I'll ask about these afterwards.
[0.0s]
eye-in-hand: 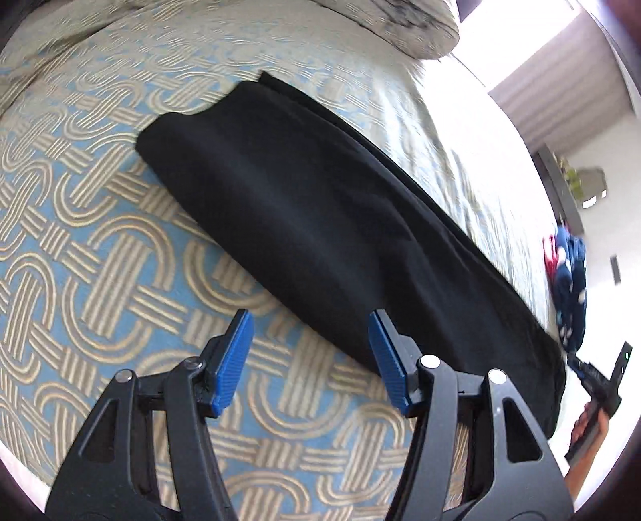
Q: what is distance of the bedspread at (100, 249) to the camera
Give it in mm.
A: 104
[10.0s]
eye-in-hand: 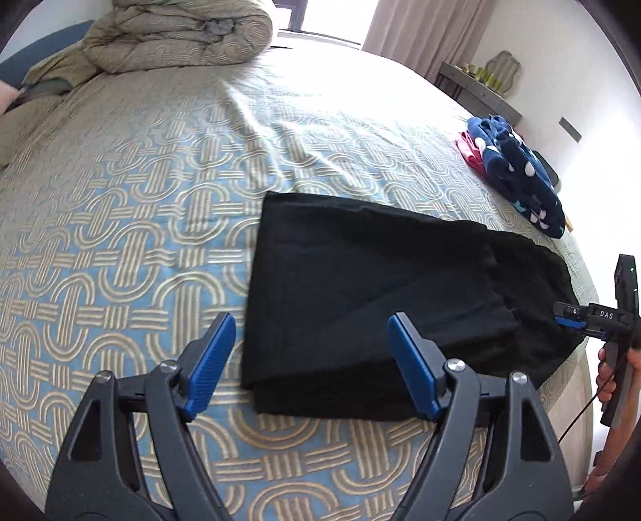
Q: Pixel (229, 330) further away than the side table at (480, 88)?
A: No
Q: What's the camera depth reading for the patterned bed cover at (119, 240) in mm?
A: 195
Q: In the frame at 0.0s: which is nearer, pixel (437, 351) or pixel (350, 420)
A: pixel (350, 420)
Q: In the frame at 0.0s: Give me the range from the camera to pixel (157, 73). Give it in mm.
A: 153
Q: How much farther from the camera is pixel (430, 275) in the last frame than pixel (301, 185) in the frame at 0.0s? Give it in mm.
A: 59
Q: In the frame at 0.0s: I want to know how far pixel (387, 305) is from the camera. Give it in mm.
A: 171
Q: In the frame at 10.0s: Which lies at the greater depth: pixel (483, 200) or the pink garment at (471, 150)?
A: pink garment at (471, 150)
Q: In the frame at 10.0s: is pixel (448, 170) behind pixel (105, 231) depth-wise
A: Yes
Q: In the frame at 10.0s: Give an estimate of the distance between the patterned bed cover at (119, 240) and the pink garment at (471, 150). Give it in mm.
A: 665
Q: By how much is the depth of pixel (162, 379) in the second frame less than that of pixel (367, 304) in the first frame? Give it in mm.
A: 91
